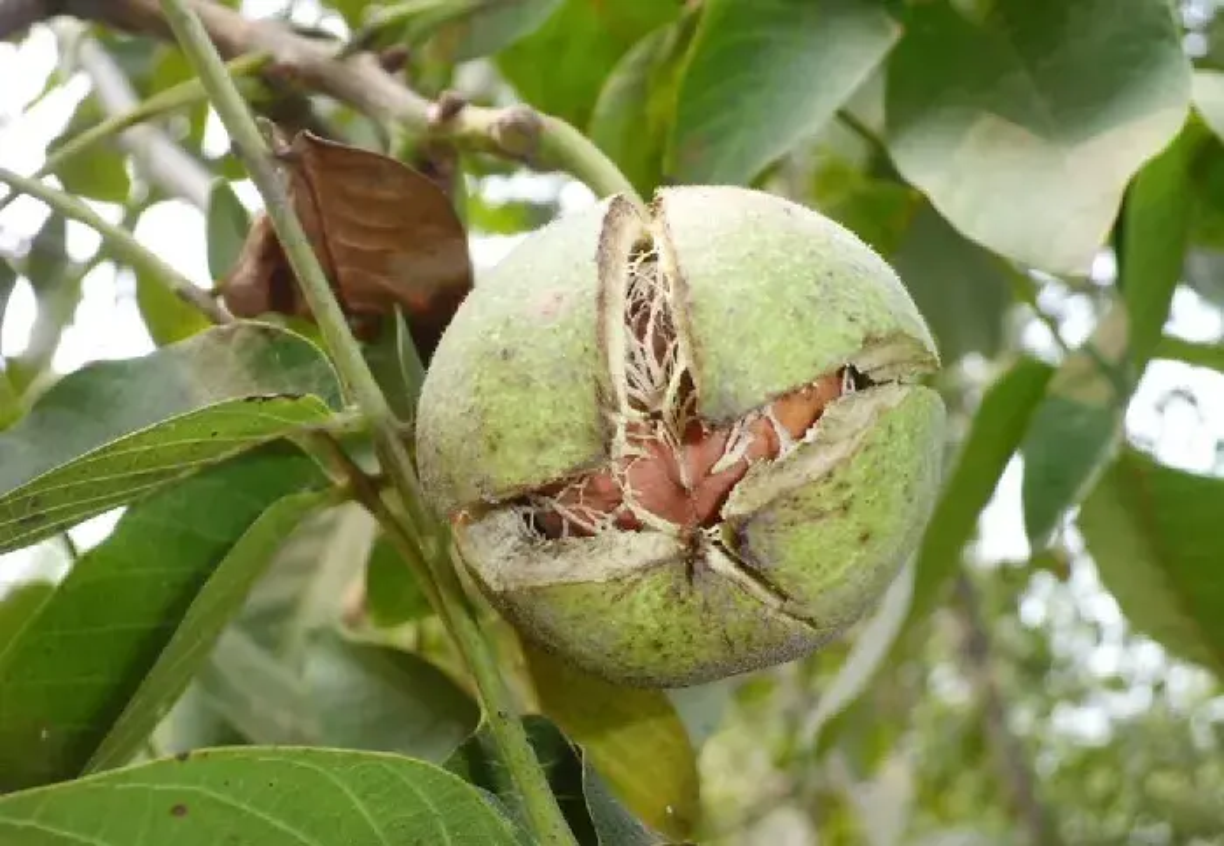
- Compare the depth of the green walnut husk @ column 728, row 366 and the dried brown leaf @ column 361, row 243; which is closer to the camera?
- the green walnut husk
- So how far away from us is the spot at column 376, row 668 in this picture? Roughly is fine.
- ~0.28 meters
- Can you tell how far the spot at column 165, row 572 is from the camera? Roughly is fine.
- ~0.24 meters
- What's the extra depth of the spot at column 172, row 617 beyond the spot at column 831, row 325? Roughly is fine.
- ~0.03 meters
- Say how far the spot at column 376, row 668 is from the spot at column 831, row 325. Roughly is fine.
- ~0.10 meters
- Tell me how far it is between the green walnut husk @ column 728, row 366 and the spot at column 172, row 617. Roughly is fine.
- ~0.07 meters
